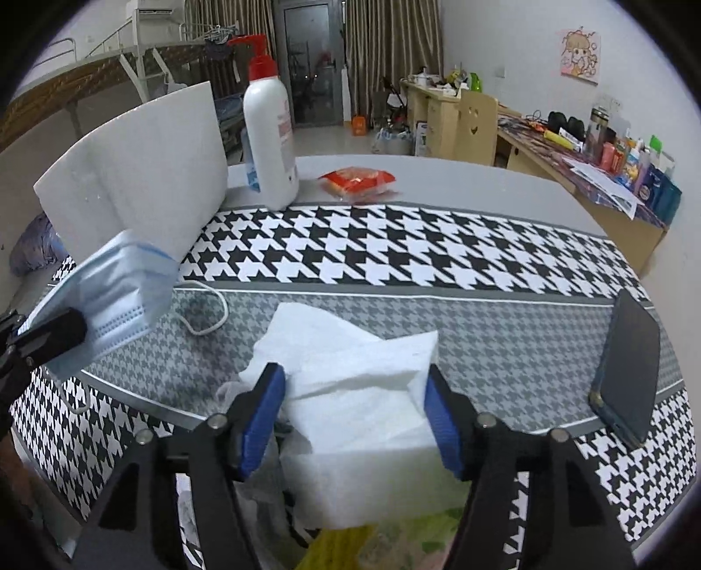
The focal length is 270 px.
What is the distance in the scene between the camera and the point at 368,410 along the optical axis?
0.108 meters

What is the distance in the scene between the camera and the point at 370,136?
275.8cm

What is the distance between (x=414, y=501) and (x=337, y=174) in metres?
0.309

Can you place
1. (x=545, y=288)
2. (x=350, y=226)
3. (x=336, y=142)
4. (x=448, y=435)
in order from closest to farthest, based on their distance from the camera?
(x=448, y=435) → (x=545, y=288) → (x=350, y=226) → (x=336, y=142)

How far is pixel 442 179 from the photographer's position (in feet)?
1.052

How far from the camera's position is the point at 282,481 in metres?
0.101

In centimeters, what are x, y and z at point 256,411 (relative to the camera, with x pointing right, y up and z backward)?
(-3.2, -3.8, -8.1)

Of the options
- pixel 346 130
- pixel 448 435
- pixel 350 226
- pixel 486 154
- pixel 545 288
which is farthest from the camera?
pixel 346 130

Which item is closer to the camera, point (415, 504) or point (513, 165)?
point (415, 504)

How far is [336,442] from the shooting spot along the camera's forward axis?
3.94 inches

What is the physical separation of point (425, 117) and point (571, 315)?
247.6 centimetres

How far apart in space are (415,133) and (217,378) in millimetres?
2535

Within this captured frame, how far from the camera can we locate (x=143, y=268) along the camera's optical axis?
9.7cm

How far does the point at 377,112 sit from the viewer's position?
2.635 m

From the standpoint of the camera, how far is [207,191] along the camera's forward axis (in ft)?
0.843

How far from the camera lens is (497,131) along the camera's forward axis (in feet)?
2.167

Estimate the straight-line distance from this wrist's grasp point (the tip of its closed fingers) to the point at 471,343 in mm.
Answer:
87

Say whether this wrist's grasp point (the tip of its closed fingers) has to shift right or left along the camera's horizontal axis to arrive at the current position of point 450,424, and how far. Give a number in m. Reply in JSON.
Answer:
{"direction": "right", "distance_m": 0.031}

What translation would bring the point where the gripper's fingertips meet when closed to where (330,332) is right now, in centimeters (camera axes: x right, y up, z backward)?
(-1.2, 1.8, -1.6)

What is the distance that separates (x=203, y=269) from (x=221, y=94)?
399.0 centimetres

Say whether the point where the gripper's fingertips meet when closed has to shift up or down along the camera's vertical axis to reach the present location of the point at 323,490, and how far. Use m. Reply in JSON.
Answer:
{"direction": "down", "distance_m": 0.045}

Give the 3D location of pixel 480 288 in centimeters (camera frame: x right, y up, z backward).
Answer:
(10.3, 0.8, -19.6)

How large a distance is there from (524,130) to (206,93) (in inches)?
38.61

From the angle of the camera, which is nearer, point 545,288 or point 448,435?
point 448,435

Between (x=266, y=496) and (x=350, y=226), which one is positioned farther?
(x=350, y=226)

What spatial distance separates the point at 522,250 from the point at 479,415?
216 millimetres

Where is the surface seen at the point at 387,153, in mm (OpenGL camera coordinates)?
(326, 1309, -2155)
